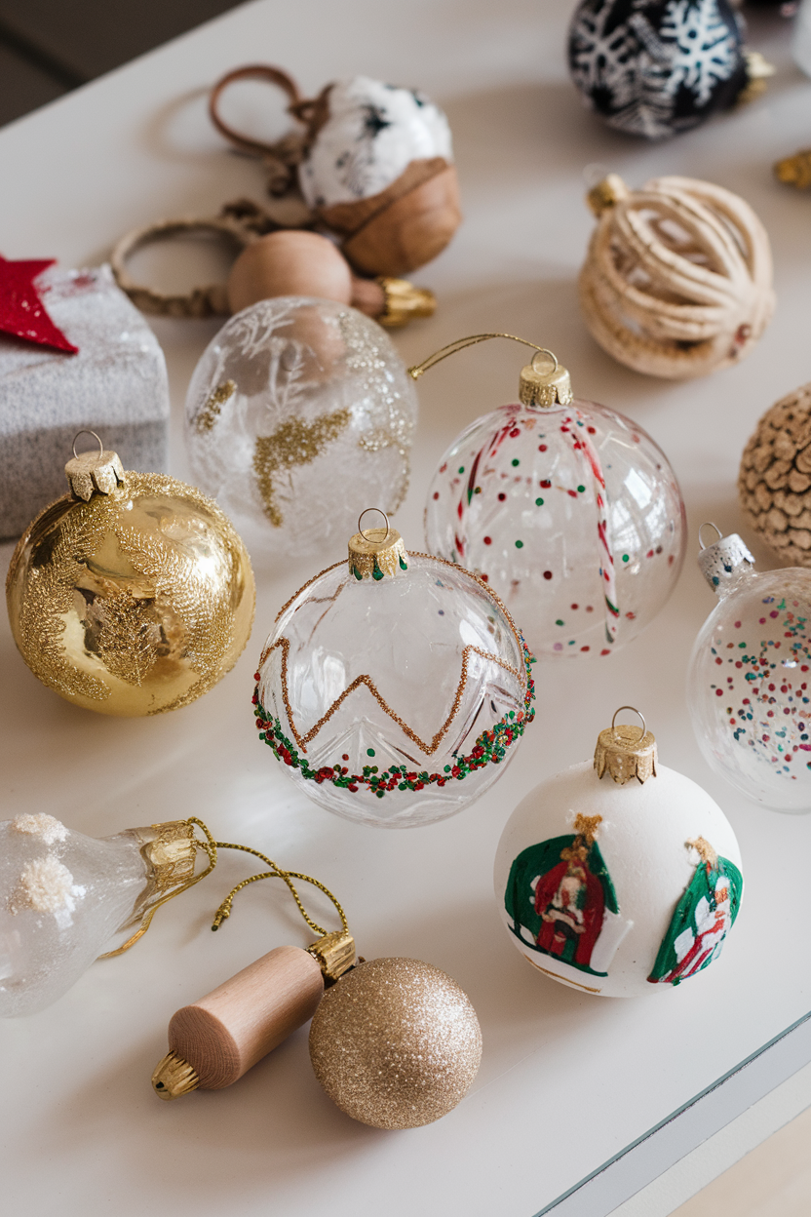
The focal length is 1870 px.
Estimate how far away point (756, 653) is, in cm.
54.1
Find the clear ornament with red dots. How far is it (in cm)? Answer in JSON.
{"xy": [560, 515], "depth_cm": 56.5}
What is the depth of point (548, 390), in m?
0.565
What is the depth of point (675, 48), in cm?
75.3
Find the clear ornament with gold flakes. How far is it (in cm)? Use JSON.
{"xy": [393, 687], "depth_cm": 51.9}
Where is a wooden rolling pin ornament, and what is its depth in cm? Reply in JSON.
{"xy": [251, 1001], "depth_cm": 50.1}
